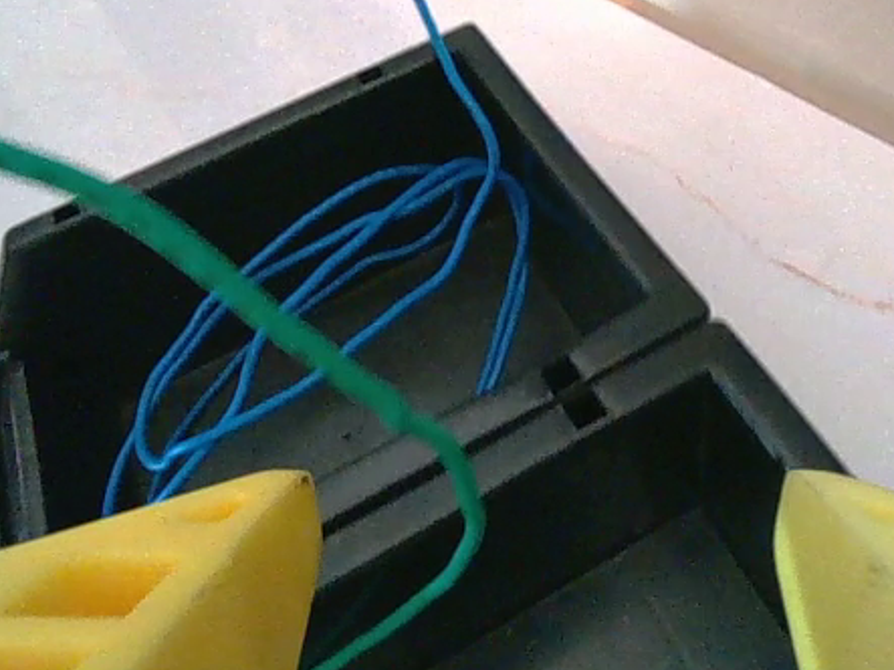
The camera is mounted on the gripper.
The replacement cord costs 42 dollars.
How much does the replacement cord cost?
The replacement cord costs 42 dollars.
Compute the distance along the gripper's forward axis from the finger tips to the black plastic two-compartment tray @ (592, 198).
around 10.4 centimetres
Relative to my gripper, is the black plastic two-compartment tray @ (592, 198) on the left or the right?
right
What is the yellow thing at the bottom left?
It is a yellow gripper finger.
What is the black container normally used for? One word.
Storage
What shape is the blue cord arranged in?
Loose, elongated loops
